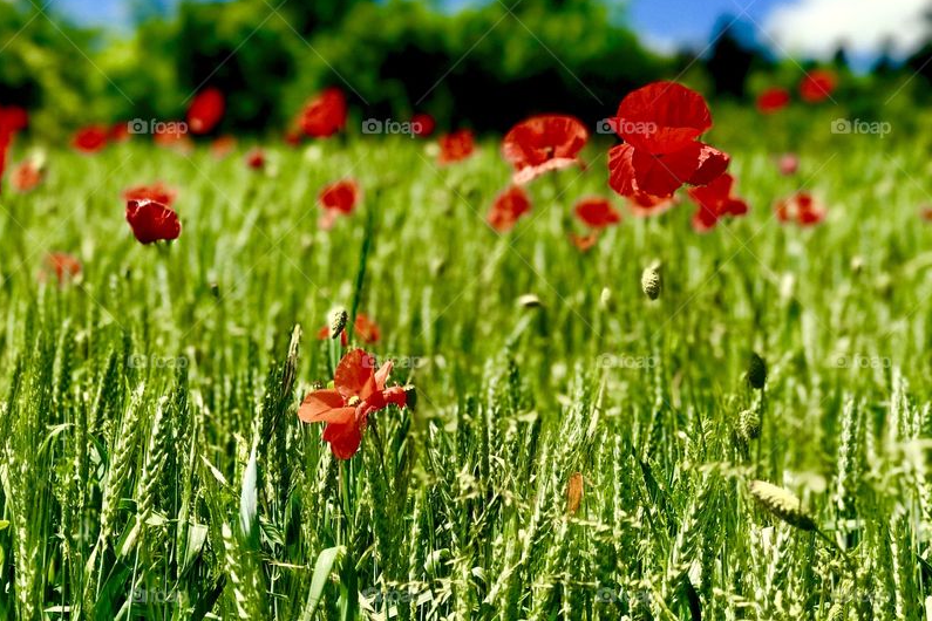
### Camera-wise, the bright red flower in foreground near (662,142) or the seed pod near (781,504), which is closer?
the seed pod

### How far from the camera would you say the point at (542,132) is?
41.6 inches

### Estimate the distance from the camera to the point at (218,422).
39.8 inches

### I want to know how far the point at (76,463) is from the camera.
35.4 inches

